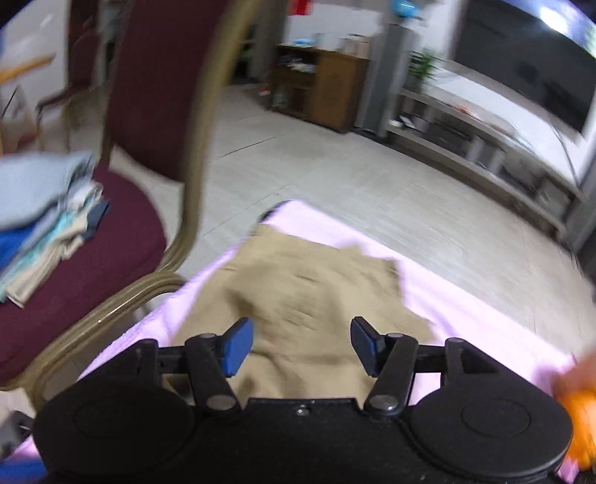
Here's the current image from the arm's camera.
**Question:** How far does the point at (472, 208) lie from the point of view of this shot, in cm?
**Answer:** Around 154.1 centimeters

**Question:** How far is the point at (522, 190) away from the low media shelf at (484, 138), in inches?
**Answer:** Around 19.3 inches

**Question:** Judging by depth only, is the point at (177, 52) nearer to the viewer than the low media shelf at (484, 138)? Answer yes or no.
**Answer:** Yes

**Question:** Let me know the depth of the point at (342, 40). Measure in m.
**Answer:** Around 1.683 meters

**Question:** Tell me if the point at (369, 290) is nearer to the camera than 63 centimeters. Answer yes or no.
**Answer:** Yes

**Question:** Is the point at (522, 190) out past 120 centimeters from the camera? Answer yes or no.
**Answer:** Yes

